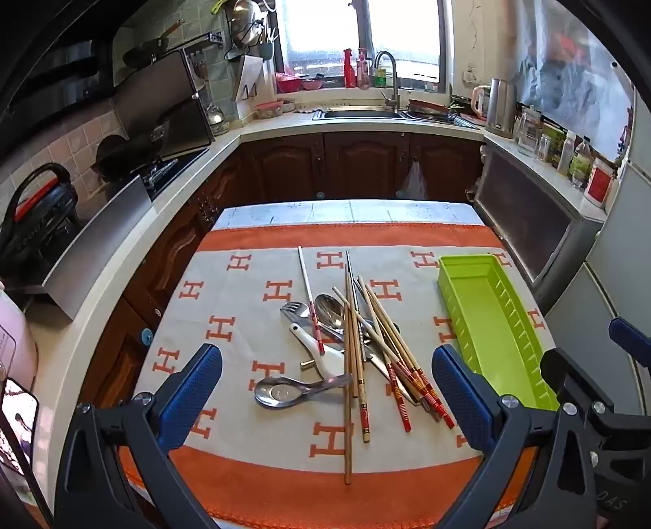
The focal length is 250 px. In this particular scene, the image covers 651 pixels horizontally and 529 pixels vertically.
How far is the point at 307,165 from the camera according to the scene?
3.249 ft

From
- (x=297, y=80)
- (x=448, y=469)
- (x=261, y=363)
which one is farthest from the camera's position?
(x=297, y=80)

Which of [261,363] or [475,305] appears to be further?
[475,305]

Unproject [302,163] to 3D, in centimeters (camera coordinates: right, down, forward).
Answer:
(-9.5, -47.8, 98.8)

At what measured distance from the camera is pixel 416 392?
26.0 cm

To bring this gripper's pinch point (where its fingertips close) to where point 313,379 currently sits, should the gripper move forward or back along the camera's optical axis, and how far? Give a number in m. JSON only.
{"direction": "forward", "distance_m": 0.168}

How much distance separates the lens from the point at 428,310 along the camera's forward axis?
0.35 m

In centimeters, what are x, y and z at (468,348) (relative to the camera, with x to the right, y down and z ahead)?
(18.3, 9.1, 27.2)

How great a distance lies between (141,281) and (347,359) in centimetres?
44.1

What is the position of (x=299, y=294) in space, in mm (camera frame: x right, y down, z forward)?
(-40, 29, 398)

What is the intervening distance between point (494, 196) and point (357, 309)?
913 millimetres

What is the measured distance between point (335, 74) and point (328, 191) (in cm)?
85.5

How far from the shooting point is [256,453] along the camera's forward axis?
0.23 meters

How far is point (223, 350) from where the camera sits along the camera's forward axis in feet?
1.09

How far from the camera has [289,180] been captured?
1.04m

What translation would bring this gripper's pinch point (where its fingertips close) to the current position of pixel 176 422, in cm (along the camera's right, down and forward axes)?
(-5.1, 1.6, -6.6)

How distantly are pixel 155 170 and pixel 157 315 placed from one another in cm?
53.4

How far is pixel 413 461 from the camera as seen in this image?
0.21 meters

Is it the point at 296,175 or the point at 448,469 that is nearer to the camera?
the point at 448,469

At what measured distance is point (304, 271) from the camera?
424 millimetres

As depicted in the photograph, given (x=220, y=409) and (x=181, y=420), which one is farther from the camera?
(x=220, y=409)

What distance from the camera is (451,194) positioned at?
1049mm

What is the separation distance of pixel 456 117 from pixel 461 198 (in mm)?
475

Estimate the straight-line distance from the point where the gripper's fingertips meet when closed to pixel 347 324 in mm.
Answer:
200

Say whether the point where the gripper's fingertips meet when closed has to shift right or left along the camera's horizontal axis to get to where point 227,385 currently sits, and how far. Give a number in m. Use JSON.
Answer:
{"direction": "left", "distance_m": 0.129}

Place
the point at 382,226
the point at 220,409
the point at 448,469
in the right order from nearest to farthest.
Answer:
the point at 448,469 < the point at 220,409 < the point at 382,226

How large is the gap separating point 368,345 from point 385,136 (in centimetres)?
89.2
